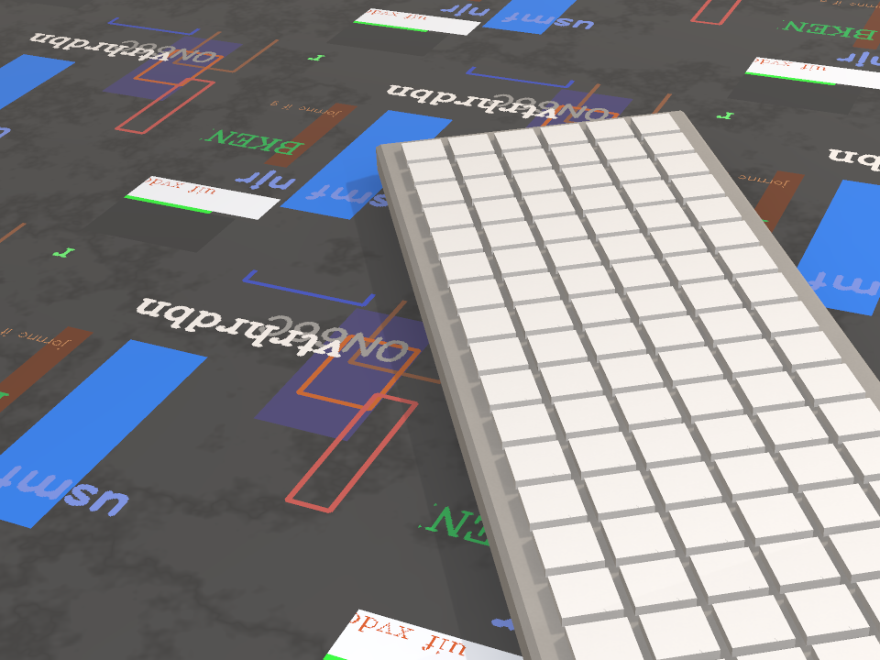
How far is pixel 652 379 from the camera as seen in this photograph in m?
0.478

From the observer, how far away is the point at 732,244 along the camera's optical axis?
0.546 meters

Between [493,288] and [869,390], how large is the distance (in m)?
0.129

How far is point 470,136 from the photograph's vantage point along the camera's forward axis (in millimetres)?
630

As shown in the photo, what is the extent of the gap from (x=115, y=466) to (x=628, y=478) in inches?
6.27

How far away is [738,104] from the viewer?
68.4 cm

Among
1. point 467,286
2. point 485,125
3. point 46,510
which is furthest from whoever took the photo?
point 485,125

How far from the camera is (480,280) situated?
53.6 cm

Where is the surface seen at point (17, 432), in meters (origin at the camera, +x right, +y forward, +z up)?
(-0.135, 0.499, -0.033)

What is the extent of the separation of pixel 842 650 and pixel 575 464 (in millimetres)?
100

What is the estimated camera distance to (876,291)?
547mm

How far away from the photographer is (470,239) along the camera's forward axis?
55.7 cm

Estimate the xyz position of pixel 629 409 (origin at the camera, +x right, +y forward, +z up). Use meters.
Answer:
(0.056, 0.465, -0.024)

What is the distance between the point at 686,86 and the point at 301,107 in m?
0.174

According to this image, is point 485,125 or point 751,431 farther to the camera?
point 485,125

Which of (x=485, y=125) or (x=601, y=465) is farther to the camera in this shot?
(x=485, y=125)

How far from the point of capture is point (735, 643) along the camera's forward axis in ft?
1.249

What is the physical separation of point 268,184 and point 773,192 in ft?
0.666

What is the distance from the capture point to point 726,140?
65.4 cm

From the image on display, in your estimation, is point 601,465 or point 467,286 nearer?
point 601,465

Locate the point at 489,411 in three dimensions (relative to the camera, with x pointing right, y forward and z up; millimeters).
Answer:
(15, 473, -25)

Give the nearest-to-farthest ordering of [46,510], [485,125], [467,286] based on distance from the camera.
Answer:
[46,510], [467,286], [485,125]

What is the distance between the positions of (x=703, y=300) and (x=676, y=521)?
0.378 feet
